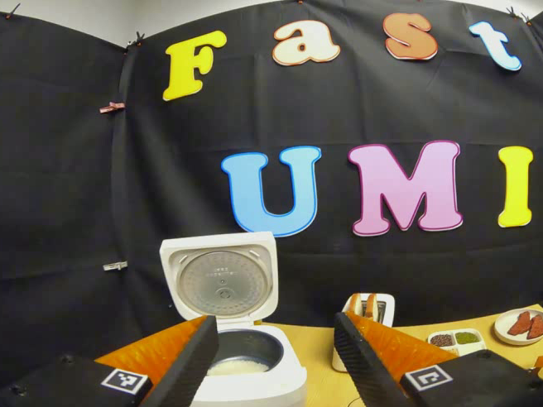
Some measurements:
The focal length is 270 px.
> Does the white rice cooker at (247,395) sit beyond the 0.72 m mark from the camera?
no
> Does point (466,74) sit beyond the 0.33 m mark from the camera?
yes
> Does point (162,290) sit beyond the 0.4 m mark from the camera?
yes
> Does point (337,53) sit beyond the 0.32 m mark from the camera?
yes
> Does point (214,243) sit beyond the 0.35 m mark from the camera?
yes
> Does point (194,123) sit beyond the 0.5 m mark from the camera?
yes
